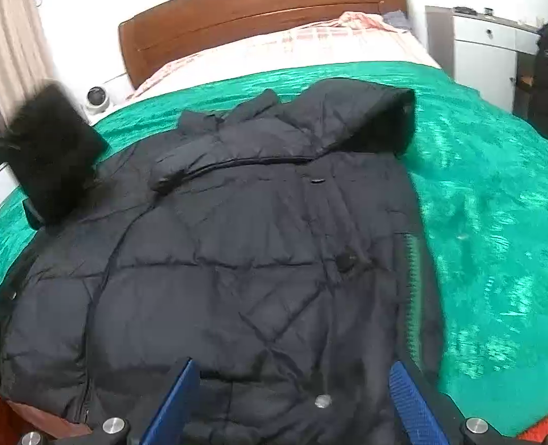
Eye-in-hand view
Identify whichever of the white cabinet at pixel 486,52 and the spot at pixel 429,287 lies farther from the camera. The white cabinet at pixel 486,52.
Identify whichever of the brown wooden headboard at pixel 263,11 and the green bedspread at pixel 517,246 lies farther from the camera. The brown wooden headboard.
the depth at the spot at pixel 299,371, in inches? Approximately 6.3 inches.
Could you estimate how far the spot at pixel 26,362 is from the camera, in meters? Approximately 0.191 meters.
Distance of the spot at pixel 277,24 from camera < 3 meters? Yes.
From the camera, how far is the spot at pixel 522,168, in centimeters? Approximately 28.8 centimeters.
